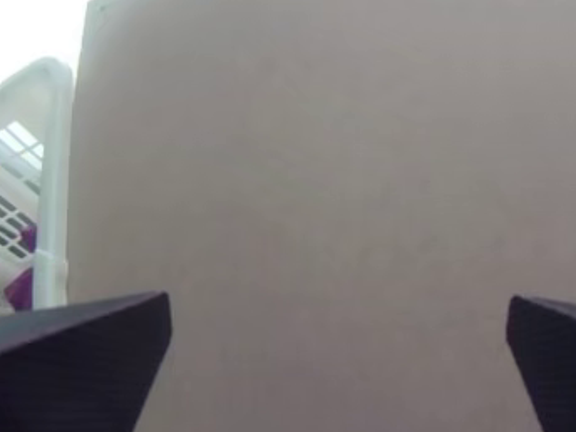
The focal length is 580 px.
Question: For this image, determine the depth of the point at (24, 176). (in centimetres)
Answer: 62.8 centimetres or so.

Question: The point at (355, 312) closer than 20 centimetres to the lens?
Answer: nope

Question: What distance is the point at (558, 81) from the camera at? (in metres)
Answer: The depth is 0.316 metres.

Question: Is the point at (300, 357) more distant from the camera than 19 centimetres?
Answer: yep

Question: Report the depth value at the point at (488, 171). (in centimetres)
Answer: Somewhere near 31.1 centimetres.

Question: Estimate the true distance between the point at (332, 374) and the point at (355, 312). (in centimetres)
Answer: 3.6 centimetres

